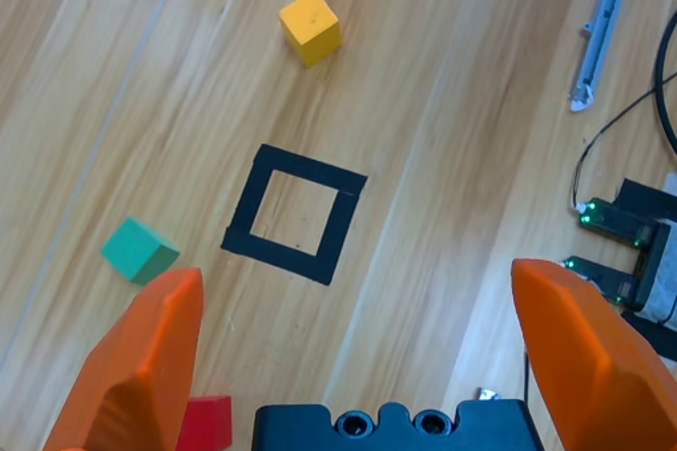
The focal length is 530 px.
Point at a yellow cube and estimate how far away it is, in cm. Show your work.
Position in the image: (310, 27)
Edge pixels: (294, 1), (328, 55)
Apparent span = √((328 − 294)² + (55 − 1)²) = 64 px
Real span ≈ 5.4 cm
Depth = focal length × real span ÷ apparent span = 530 × 5.4 ÷ 64 = 44.7 cm
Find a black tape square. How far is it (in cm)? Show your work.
Position in the image: (293, 213)
Edge pixels: (275, 266), (311, 160)
Apparent span = √((311 − 275)² + (266 − 160)²) = 112 px
Real span ≈ 10.0 cm
Depth = focal length × real span ÷ apparent span = 530 × 10.0 ÷ 112 = 47.3 cm
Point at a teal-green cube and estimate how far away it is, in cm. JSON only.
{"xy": [138, 250], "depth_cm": 43.0}
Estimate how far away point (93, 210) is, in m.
0.485
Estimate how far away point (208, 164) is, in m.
0.480
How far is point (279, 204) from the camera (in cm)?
46.5
